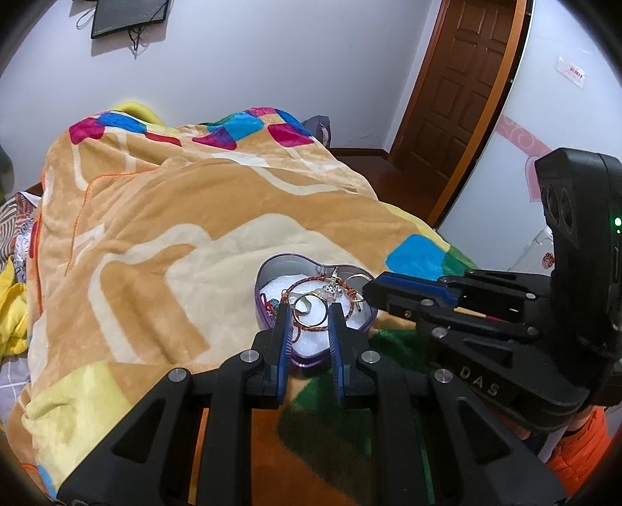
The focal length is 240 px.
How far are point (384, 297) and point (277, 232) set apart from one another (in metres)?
0.151

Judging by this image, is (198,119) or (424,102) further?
(424,102)

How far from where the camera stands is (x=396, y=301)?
13.3 cm

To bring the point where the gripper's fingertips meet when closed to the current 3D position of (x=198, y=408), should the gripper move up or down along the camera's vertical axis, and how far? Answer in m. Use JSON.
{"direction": "down", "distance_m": 0.018}

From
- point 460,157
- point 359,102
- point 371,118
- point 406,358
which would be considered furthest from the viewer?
point 371,118

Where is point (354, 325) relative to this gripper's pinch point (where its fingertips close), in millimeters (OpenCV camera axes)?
(33, 23, 45)

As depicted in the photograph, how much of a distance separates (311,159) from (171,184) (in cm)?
42.5

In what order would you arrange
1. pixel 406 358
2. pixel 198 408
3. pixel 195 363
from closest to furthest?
pixel 198 408, pixel 195 363, pixel 406 358

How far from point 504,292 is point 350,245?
0.576 feet

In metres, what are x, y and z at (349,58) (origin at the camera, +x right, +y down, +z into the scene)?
(0.262, -1.322, 1.237)

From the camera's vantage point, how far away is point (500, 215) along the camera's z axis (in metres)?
0.857

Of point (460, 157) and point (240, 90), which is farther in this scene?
point (460, 157)

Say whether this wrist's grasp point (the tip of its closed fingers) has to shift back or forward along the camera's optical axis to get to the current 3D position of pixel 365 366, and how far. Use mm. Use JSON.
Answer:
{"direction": "back", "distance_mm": 56}

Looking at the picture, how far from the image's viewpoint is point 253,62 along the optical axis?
1010mm

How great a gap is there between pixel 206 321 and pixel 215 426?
5.53 inches

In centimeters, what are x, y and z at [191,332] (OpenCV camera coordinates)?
(-9.4, 6.4, 16.3)

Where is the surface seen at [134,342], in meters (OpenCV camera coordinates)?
(-0.133, 0.069, 0.133)

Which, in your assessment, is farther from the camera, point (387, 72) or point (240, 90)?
point (387, 72)

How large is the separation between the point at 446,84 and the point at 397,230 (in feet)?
6.139

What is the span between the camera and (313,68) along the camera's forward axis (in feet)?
3.962

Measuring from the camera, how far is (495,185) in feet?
2.768

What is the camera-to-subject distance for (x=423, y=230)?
32.6 cm

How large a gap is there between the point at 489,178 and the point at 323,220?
3.455ft

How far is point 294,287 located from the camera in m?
0.198

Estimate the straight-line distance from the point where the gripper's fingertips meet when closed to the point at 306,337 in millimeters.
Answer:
38

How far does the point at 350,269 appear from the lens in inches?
8.12

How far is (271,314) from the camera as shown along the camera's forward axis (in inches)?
6.52
